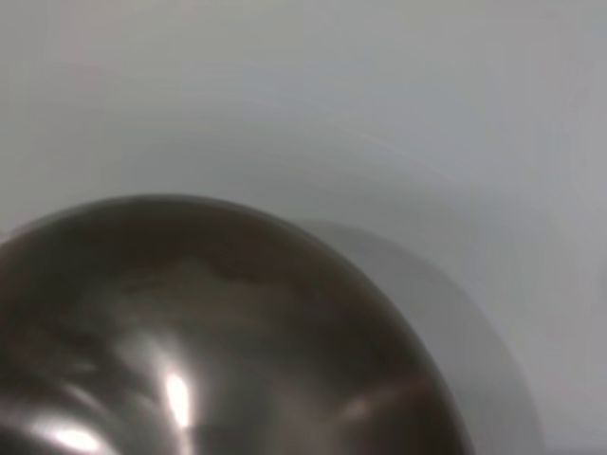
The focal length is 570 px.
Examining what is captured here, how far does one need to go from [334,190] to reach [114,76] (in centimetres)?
14.5

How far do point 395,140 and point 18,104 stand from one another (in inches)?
8.49

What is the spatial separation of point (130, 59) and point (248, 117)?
8.0cm

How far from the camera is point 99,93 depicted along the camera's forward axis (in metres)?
0.329

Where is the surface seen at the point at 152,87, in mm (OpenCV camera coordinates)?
(-89, -80, 325)

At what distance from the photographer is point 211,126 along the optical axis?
0.314 meters

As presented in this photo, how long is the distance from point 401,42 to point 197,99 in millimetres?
116

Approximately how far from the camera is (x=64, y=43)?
0.339m

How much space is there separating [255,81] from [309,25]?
4.7 centimetres

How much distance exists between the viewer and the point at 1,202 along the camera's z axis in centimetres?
31.9

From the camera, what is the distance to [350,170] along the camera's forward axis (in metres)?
0.297

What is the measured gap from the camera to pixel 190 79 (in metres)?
0.324

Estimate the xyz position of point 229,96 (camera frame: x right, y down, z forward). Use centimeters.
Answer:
(-4.5, -7.3, 31.8)

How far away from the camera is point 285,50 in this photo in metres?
0.323

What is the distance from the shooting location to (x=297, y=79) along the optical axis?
31.6 centimetres

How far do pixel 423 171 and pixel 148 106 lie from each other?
156 mm

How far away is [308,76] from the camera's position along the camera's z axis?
31.7 cm

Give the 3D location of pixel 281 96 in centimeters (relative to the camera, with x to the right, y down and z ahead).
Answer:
(-1.6, -7.3, 31.4)
